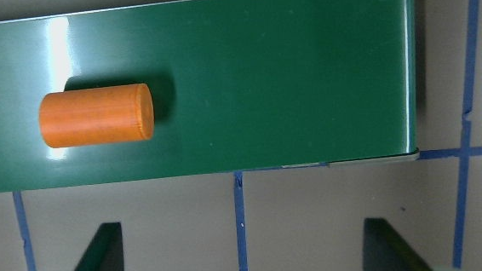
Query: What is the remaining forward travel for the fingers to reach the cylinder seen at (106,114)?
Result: Around 14.9 centimeters forward.
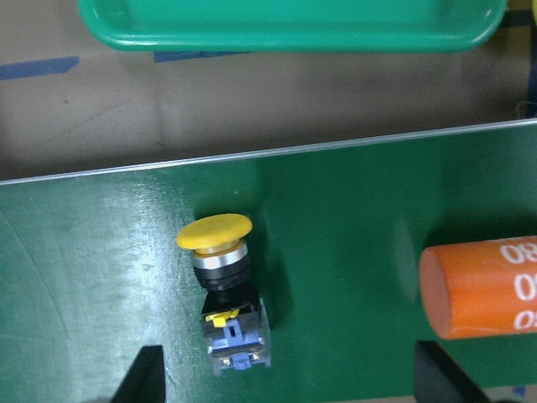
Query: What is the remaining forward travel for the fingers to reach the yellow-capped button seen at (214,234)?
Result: Around 4.5 centimeters forward.
